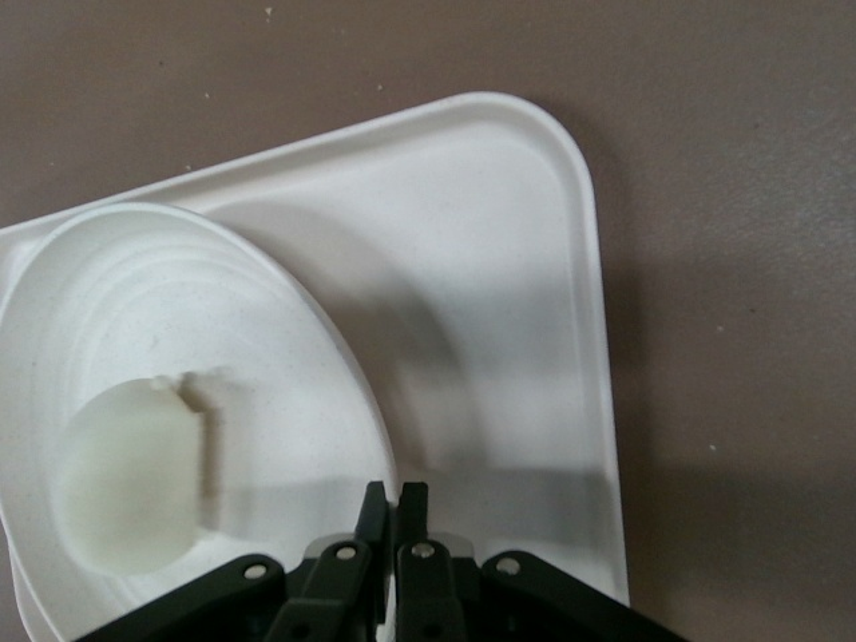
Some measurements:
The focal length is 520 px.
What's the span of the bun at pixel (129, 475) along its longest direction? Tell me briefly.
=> I make the bun at pixel (129, 475) about 71 millimeters.
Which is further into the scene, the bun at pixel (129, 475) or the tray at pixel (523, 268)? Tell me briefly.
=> The bun is further.
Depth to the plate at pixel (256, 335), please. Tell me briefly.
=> About 184 millimeters.
